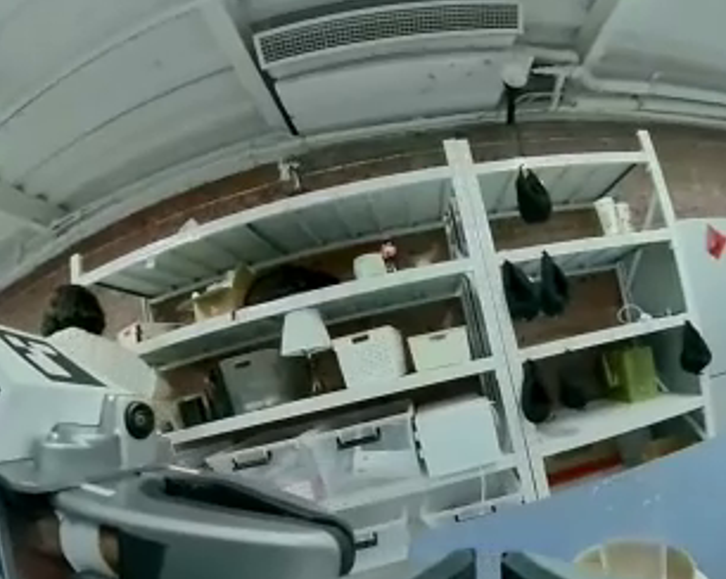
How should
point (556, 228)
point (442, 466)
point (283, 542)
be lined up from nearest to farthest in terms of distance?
1. point (283, 542)
2. point (442, 466)
3. point (556, 228)

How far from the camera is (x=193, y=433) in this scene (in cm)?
150.1

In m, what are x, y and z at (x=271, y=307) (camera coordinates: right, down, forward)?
(-0.370, 0.066, 1.528)

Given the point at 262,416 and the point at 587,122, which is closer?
the point at 262,416

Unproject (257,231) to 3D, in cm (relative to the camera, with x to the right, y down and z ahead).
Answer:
(-49.2, -27.3, 178.0)

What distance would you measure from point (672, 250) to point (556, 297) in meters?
0.693

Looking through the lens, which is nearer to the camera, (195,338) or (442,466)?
(442,466)

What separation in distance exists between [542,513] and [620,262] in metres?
1.913

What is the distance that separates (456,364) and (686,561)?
1218mm

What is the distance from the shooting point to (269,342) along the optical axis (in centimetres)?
204.2

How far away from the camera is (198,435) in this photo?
1498 mm

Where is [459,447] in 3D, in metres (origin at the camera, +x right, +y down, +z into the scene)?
(0.336, 0.583, 1.212)

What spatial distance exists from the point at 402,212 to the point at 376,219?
137mm

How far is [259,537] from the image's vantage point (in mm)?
106

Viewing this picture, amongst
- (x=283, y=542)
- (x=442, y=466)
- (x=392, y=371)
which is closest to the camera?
(x=283, y=542)

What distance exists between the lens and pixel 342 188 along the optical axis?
5.142ft

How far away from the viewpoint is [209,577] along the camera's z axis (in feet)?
0.332

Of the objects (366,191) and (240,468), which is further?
(366,191)

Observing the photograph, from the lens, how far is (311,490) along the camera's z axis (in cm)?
131.5

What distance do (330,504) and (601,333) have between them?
1.334 metres

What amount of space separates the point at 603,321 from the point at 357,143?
1.873 m

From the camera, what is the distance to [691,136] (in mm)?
1944

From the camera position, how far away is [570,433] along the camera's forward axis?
1255 mm
